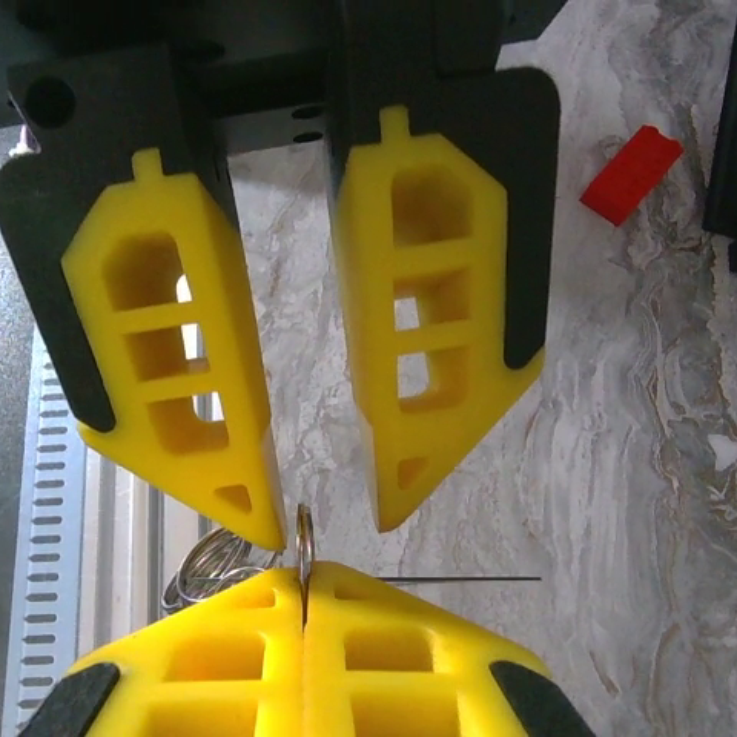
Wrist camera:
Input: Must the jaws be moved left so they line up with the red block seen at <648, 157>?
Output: No.
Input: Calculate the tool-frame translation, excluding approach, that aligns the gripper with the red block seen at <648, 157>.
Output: Right: 23.1 centimetres, up: 3.2 centimetres.
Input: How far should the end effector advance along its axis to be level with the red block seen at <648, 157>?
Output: 34.2 centimetres.
